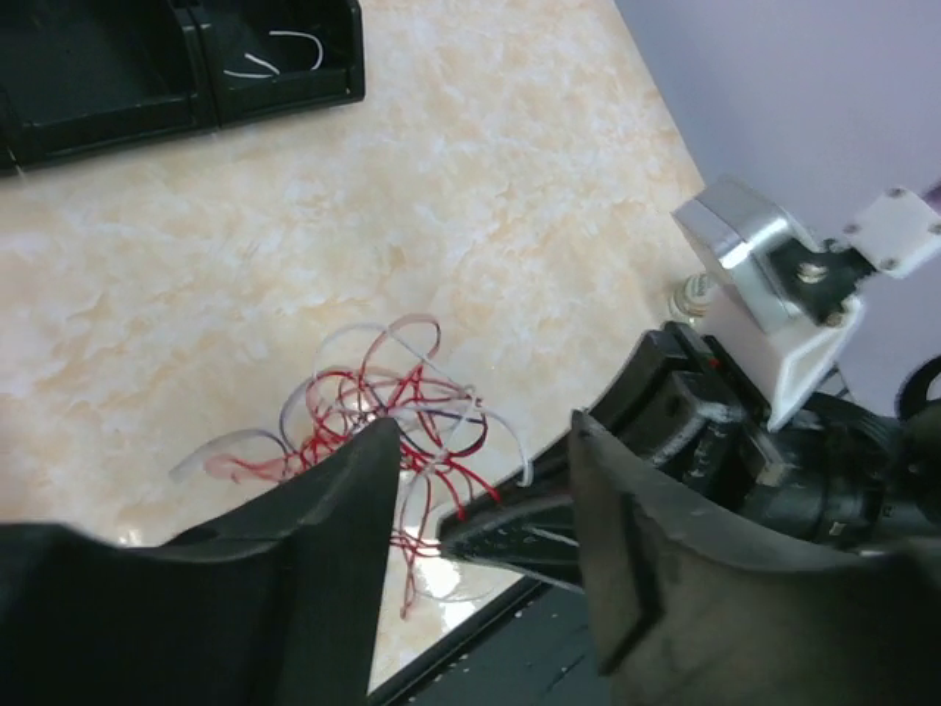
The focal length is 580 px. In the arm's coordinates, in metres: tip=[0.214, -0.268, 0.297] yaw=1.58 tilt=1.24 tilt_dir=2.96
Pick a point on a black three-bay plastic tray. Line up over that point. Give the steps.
Black three-bay plastic tray: pixel (99, 74)
Where the gripper would land: (290, 498)
Offset right in the image ≈ -0.160 m
Offset up in the image ≈ 0.276 m
Image right, in the arm's axes = (cos(yaw), sin(yaw)) = (cos(1.58), sin(1.58)) = (-0.009, 1.000)
Image up, in the arm's axes = (-sin(yaw), cos(yaw)) = (-1.000, -0.009)
Move = offset right · image right + offset up · image up = -0.160 · (-0.009, 1.000) + 0.276 · (-1.000, -0.009) = (-0.275, -0.162) m
Target = tip + move = (0.214, -0.268) + (-0.275, -0.162) = (-0.061, -0.430) m
Distance to move = √((-0.275)² + (-0.162)²) = 0.319 m
Already lined up (within 0.02 m)? 0.319 ≥ 0.02, so no
